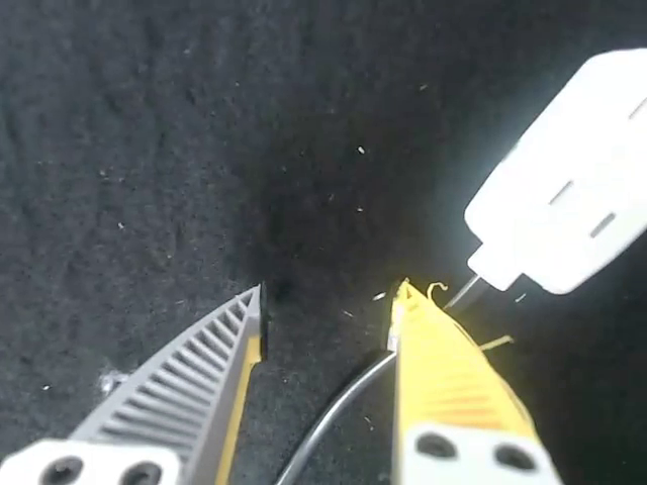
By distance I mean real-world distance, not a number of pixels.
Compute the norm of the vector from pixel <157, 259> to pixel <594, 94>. 11.5 centimeters
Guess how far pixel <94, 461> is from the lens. 6.7 centimeters
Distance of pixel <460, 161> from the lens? 12.0 centimeters
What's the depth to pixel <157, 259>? 13.0 centimeters
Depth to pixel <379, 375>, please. 13.7 centimeters
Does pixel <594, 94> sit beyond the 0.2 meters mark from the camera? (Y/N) N
